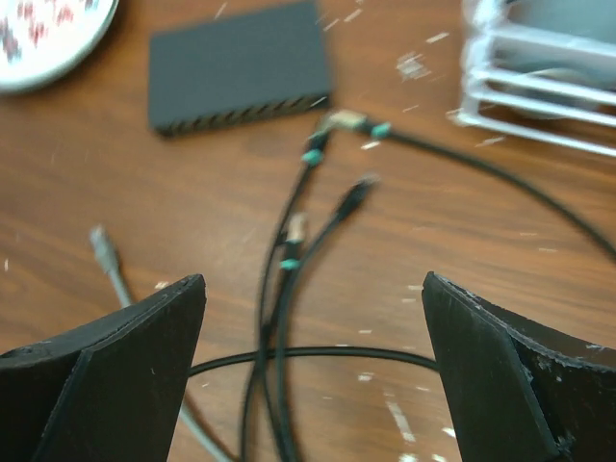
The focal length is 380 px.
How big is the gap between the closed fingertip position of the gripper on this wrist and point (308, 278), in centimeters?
13.9

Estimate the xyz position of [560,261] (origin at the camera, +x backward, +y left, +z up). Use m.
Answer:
(-0.265, -0.173, -0.017)

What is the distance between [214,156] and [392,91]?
162 millimetres

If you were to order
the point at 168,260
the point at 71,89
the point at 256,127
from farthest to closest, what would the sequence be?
1. the point at 71,89
2. the point at 256,127
3. the point at 168,260

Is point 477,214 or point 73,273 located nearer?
point 477,214

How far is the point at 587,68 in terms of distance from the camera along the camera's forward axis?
0.21m

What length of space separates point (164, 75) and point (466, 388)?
0.34 meters

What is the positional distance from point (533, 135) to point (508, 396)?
0.26 metres

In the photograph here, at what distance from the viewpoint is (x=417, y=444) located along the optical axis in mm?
247

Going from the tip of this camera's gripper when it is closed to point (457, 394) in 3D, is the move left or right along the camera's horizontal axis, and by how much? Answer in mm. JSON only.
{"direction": "right", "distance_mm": 44}

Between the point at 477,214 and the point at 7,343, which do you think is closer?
the point at 477,214

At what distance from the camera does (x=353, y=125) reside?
0.31 metres

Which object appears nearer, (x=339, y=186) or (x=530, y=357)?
(x=530, y=357)

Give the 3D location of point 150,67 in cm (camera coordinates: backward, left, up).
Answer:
(-33.3, 14.7, 15.0)

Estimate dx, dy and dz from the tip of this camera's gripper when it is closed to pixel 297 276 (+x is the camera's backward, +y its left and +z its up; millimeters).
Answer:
(-137, 12, -12)

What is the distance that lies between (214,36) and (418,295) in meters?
0.28

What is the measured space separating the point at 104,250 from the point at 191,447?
16.8 centimetres

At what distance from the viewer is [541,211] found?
0.28 meters

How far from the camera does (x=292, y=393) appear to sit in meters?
0.27

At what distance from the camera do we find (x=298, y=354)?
27.2 cm

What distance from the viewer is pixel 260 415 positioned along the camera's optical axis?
0.873 feet

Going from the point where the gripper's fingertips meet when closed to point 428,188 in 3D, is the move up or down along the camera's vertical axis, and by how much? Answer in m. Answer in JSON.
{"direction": "up", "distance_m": 0.056}

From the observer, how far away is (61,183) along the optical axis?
345 mm

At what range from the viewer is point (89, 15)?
0.39 m

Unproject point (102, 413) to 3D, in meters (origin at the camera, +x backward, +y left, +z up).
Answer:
(-0.079, 0.045, -0.037)

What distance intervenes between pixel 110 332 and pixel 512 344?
9.3 centimetres

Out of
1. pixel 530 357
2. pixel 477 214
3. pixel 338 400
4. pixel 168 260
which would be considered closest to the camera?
pixel 530 357
